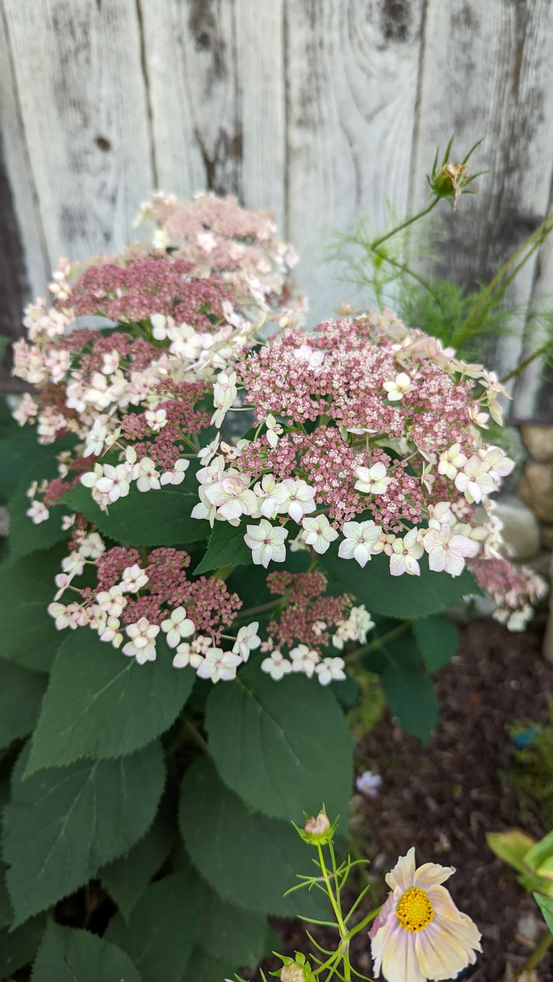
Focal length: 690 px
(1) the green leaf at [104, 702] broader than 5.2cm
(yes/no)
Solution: Yes
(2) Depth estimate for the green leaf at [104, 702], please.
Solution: It's roughly 40.4cm from the lens.
